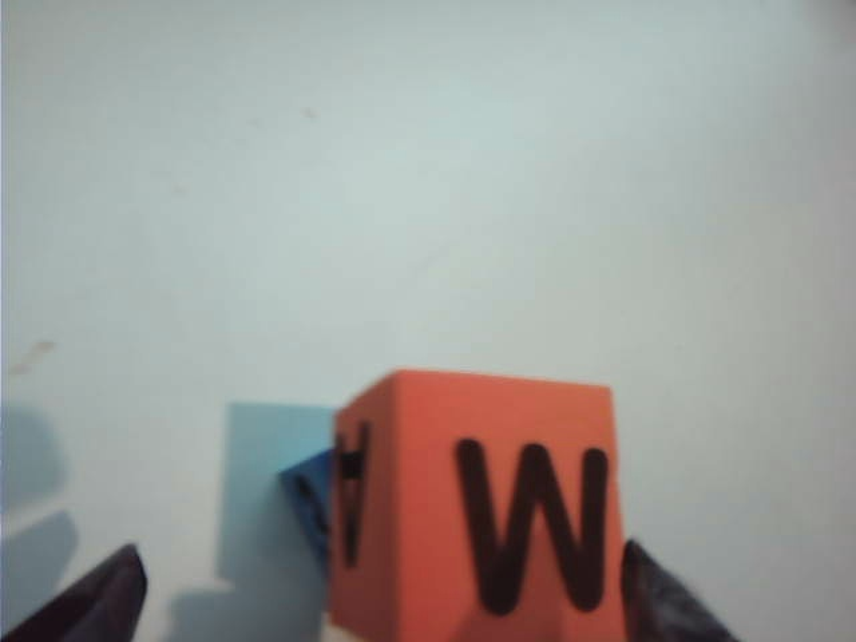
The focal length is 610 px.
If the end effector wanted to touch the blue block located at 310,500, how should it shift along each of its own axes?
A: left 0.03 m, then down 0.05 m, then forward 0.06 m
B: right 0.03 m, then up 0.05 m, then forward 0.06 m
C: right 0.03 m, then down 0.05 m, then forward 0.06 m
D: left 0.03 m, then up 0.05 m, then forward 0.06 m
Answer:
A
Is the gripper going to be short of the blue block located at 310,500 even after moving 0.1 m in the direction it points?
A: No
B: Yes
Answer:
A
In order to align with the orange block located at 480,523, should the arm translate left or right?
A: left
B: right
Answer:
B
